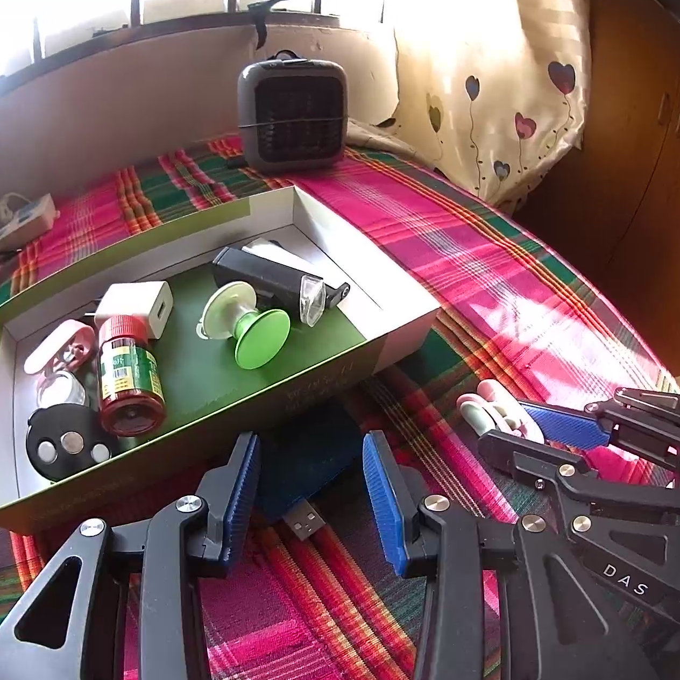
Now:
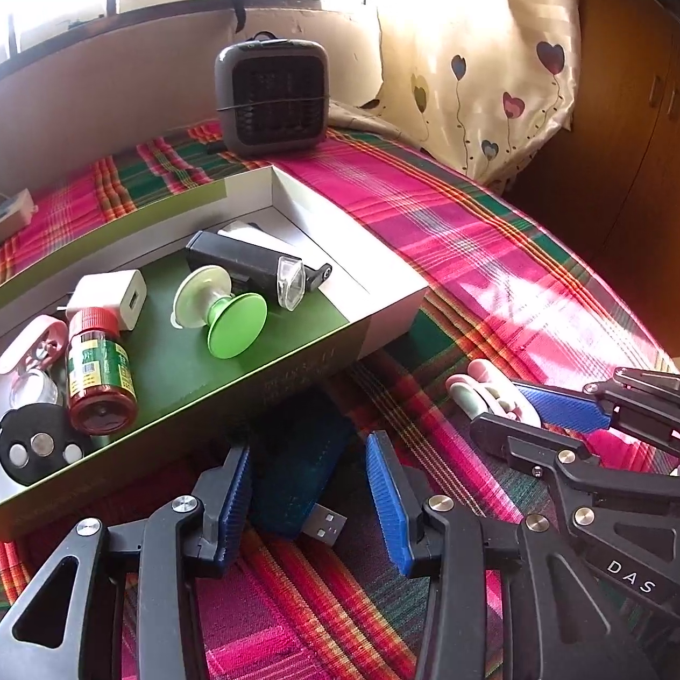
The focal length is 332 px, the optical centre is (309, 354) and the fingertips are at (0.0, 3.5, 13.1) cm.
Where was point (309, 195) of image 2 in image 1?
[328, 214]
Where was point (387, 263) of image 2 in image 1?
[402, 283]
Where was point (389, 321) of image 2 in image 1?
[403, 339]
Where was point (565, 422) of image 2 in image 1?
[567, 439]
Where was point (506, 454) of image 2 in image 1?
[511, 468]
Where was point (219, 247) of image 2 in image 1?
[244, 263]
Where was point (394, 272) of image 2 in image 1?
[408, 292]
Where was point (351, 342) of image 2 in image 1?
[367, 358]
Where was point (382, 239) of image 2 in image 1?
[397, 259]
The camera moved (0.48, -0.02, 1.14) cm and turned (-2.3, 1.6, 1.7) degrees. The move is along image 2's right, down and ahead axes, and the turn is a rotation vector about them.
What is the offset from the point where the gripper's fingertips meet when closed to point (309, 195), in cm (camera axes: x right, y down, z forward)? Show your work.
In image 1: (328, 214)
Lens distortion: small
With the camera's turn undone = (328, 214) rotated by (2.3, -1.6, -1.7) degrees = (315, 198)
Parallax in x = 315 - 309 = 6 px, too small to triangulate
Depth by eye ≈ 18.6 cm
Right of the camera ≈ 0.0 cm
Down from the camera ≈ -9.8 cm
From the fingertips = (right, down, depth) - fingertips = (0.0, -9.8, 18.6) - (0.0, 3.5, 13.1) = (0.0, -13.3, 5.5) cm
Between the fingers? no
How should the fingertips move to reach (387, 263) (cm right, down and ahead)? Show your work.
In image 1: (402, 283)
Lens distortion: small
With the camera's turn undone = (402, 283) rotated by (2.3, -1.6, -1.7) degrees = (391, 267)
Parallax in x = 391 - 387 = 4 px, too small to triangulate
Depth by eye ≈ 15.7 cm
Right of the camera ≈ 3.9 cm
Down from the camera ≈ -4.5 cm
From the fingertips = (right, down, depth) - fingertips = (3.9, -4.5, 15.7) - (0.0, 3.5, 13.1) = (3.9, -8.0, 2.6) cm
Between the fingers? no
